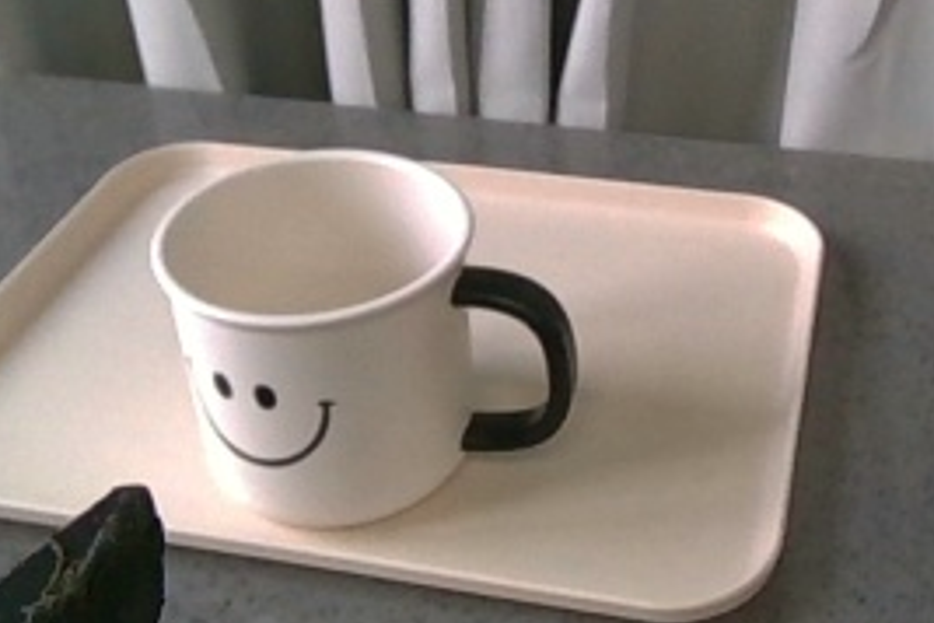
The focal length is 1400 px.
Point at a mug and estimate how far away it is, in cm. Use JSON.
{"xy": [327, 390], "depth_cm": 39.5}
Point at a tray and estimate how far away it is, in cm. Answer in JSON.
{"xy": [645, 512], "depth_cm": 44.3}
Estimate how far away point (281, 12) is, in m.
0.688
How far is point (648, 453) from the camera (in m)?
0.467
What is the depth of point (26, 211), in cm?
60.2
